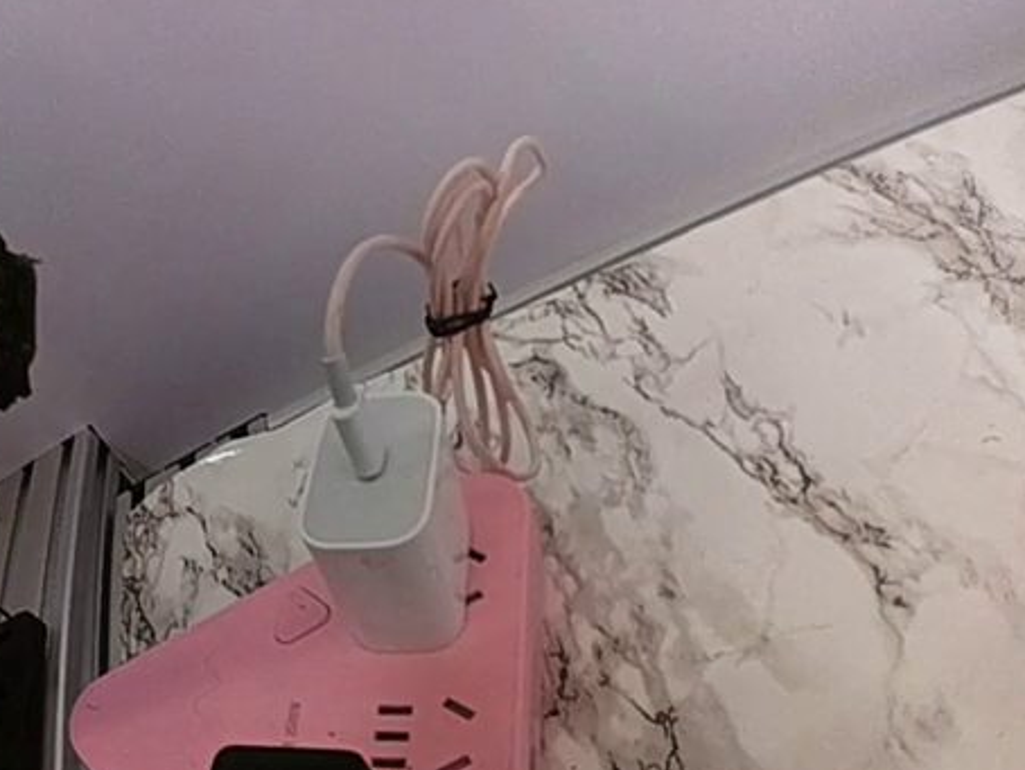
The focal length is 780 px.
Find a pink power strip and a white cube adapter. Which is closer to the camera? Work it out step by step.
Pink power strip: pixel (269, 671), depth ≈ 17.8 cm
White cube adapter: pixel (384, 536), depth ≈ 14.8 cm
Comparison: 14.8 < 17.8
Closer: white cube adapter
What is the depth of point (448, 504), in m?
0.165
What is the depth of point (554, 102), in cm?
34.2
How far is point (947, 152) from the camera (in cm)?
27.9
